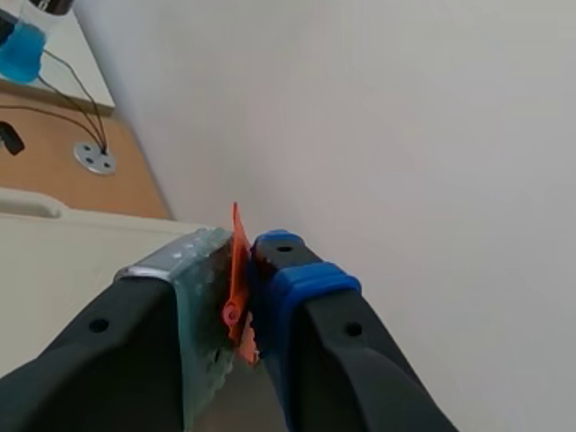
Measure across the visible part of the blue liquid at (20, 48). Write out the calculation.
True span ≈ 8.9 cm
Edges: (14, 79), (25, 24)
Span in the image = √((25 - 14)² + (79 - 24)²) = 56 px
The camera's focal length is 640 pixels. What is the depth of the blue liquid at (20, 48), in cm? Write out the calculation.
Depth = focal length × true span / span in the image = 640 × 8.9 / 56 = 101.7 cm
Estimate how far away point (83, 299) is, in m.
0.508
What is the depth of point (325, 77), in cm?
83.2
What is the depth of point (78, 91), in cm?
108.9
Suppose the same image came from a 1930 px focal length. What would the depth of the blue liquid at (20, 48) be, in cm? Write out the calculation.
Depth = focal length × true span / span in the image = 1930 × 8.9 / 56 = 306.7 cm
